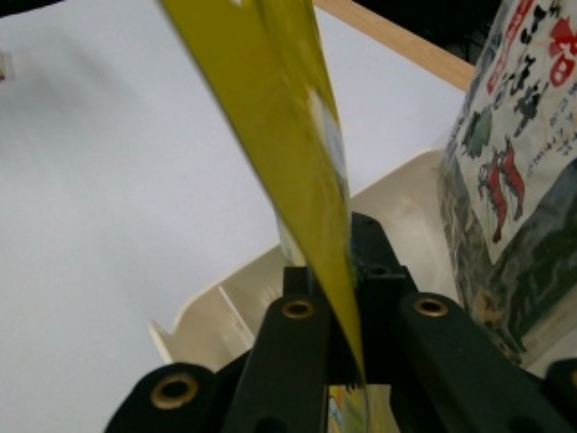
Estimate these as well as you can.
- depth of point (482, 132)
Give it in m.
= 0.187
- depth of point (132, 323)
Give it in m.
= 0.267
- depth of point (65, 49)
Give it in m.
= 0.477
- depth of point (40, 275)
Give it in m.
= 0.294
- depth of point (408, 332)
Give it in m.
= 0.065
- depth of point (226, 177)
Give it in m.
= 0.342
